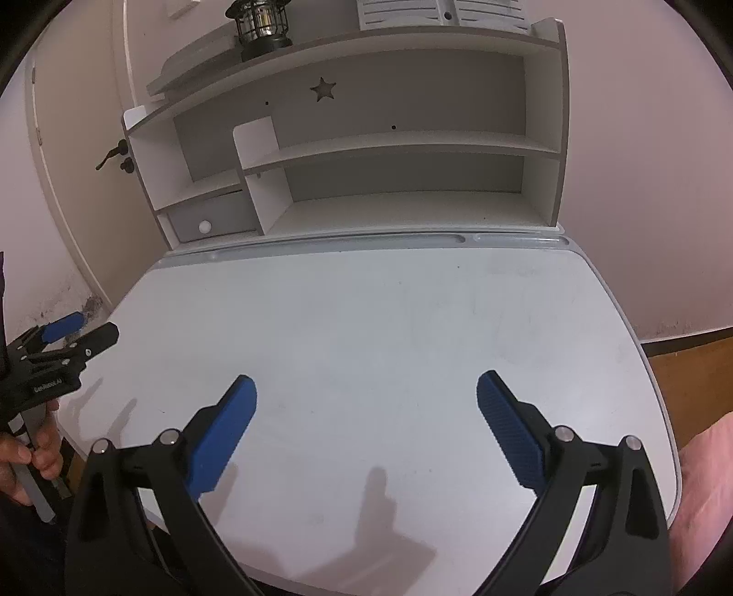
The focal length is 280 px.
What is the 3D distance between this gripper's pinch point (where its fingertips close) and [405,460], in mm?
85

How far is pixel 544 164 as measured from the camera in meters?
0.347

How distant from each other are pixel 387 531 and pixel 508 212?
1.507ft

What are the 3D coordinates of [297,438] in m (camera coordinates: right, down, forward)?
(-0.053, 0.103, 0.190)

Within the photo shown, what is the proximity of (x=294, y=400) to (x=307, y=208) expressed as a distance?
399 mm

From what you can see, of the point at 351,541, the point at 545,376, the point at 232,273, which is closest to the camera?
the point at 351,541

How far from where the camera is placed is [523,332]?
0.233 meters

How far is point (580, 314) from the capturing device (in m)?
0.233

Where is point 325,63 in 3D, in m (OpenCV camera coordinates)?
(-0.075, -0.418, 0.362)

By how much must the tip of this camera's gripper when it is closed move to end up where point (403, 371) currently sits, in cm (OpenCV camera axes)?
(2.8, 2.1, 9.6)

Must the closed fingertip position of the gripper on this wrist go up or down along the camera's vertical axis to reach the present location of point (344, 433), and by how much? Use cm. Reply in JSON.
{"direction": "down", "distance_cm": 6.0}

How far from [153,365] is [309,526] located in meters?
0.262

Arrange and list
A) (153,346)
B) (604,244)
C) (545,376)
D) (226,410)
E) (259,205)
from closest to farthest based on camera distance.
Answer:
(226,410) → (545,376) → (153,346) → (259,205) → (604,244)

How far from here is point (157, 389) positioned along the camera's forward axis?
0.769ft

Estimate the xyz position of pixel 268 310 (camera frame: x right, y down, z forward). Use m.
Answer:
(-0.113, 0.011, 0.307)

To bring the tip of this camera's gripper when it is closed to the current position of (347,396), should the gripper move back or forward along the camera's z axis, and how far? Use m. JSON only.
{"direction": "forward", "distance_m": 0.085}

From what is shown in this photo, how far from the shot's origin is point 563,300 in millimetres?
251

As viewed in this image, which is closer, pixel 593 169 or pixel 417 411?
pixel 417 411

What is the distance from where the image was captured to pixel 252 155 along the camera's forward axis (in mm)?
397

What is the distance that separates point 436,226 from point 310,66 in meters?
0.371

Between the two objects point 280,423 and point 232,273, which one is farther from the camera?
point 232,273

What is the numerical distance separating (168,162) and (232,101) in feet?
0.644

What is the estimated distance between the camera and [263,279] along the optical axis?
1.169 feet

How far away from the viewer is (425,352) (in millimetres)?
235

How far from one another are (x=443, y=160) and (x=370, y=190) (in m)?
0.154

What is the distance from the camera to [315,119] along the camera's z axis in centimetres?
43.7

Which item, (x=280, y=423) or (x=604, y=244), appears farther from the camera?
(x=604, y=244)
